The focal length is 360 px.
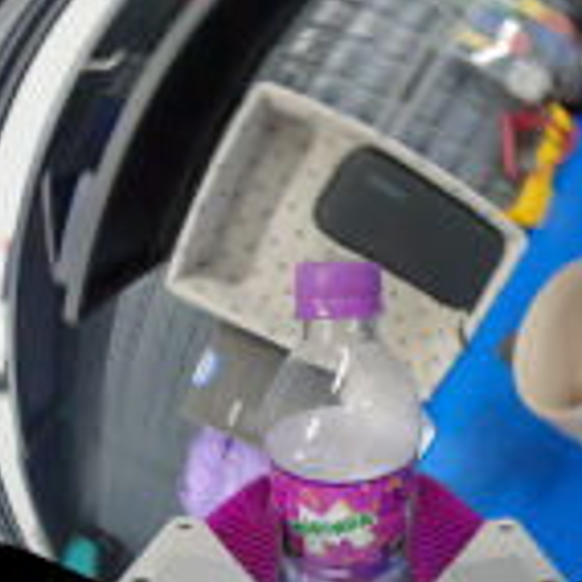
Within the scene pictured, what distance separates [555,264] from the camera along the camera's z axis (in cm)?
28.4

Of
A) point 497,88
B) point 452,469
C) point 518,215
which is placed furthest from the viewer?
point 497,88

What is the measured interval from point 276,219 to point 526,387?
342mm

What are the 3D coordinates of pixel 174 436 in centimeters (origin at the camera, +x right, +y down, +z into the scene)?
(-29.1, 33.8, 77.9)

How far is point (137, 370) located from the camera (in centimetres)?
73.6

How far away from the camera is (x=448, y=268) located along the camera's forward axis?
1.194 feet

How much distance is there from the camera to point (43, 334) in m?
0.645

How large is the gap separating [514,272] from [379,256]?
160 millimetres

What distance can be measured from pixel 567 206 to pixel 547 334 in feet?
0.693

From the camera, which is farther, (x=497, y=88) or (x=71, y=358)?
(x=71, y=358)

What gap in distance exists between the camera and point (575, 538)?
0.128 m

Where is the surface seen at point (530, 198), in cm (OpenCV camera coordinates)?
(25.6, -10.9, 32.0)

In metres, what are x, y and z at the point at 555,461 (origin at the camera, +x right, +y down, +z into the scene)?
(0.191, 0.122, 0.186)

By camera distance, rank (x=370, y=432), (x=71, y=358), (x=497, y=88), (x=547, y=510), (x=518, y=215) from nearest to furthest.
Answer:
(x=370, y=432) < (x=547, y=510) < (x=518, y=215) < (x=497, y=88) < (x=71, y=358)

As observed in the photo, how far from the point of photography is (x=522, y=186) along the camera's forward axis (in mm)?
338

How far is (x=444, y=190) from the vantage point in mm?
347

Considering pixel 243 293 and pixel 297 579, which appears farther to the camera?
pixel 243 293

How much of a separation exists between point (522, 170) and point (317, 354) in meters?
0.383

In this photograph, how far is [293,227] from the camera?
438mm

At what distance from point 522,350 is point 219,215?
35.2 cm

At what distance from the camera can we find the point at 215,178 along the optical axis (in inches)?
14.06

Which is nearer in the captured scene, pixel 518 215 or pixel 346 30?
pixel 518 215

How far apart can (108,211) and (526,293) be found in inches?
17.83
